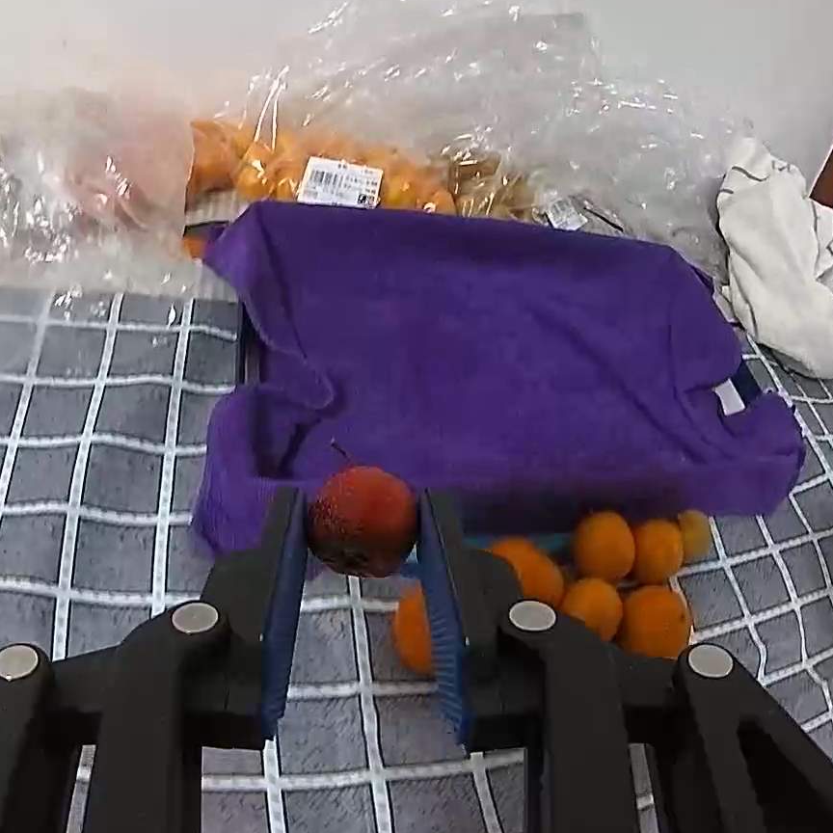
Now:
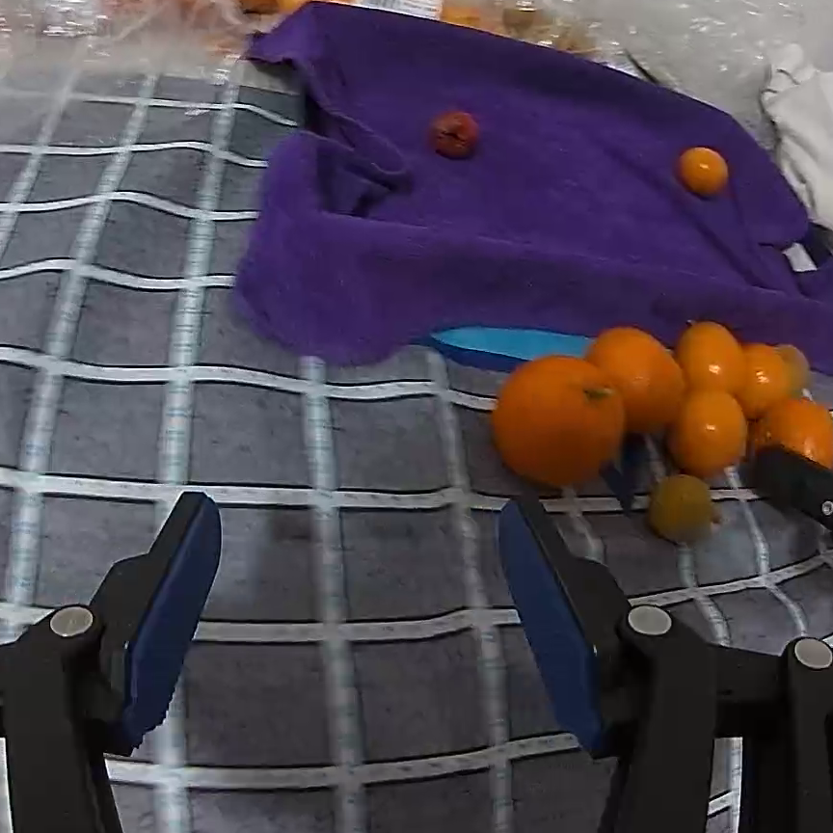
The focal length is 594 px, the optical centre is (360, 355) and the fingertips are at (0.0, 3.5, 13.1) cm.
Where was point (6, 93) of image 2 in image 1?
out of view
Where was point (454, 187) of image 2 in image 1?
[381, 391]
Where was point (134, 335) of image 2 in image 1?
[120, 565]
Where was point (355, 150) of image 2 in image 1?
[288, 388]
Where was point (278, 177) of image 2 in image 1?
[221, 431]
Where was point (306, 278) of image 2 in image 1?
[247, 512]
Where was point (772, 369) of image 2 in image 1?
[665, 543]
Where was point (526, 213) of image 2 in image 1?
[446, 407]
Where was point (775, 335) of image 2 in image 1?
[679, 502]
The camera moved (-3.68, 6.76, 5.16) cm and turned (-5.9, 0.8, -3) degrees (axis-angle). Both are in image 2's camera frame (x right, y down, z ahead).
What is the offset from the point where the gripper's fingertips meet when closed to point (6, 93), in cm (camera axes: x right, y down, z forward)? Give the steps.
Match in image 1: out of view, so can't triangulate
Estimated depth ~ 23.8 cm
Right of the camera ~ -17.8 cm
Down from the camera ~ -13.2 cm
From the fingertips = (right, down, depth) - fingertips = (-17.8, -13.2, 23.8) - (0.0, 3.5, 13.1) = (-17.8, -16.7, 10.7) cm
Would the fingertips close on that exact spot? no
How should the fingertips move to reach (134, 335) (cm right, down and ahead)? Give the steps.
Match in image 1: (120, 565)
Lens distortion: too large to triangulate
Estimated depth ~ 18.3 cm
Right of the camera ~ -7.4 cm
Down from the camera ~ -0.7 cm
From the fingertips = (right, down, depth) - fingertips = (-7.4, -0.7, 18.3) - (0.0, 3.5, 13.1) = (-7.4, -4.2, 5.2) cm
Would the fingertips close on that exact spot? no
